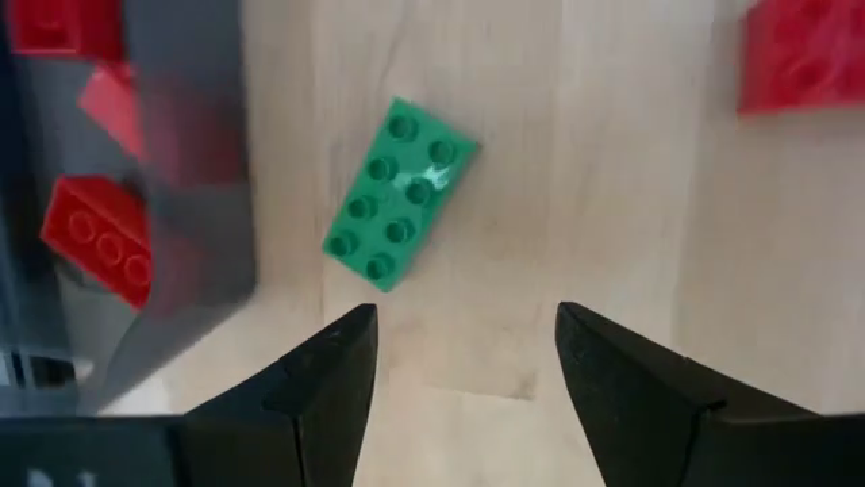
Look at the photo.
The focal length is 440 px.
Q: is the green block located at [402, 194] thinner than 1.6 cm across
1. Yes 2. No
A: 2. No
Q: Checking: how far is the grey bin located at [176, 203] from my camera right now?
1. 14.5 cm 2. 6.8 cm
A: 1. 14.5 cm
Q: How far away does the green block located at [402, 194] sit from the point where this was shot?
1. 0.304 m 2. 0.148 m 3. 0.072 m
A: 2. 0.148 m
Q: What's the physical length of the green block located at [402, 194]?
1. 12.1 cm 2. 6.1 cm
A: 2. 6.1 cm
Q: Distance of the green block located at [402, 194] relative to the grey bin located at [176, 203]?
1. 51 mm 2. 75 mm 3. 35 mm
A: 2. 75 mm
